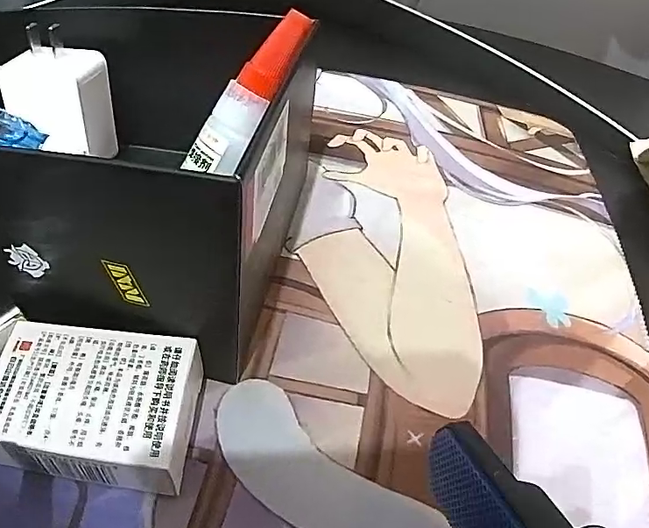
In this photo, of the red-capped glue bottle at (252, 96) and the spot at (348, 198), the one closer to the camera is the red-capped glue bottle at (252, 96).
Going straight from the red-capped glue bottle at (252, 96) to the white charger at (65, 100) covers 3.0 inches.
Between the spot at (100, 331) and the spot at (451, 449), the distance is 3.9 inches.
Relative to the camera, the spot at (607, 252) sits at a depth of 9.1 inches.
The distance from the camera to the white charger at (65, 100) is 7.5 inches.
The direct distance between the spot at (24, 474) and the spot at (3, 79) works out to 6.5 inches.
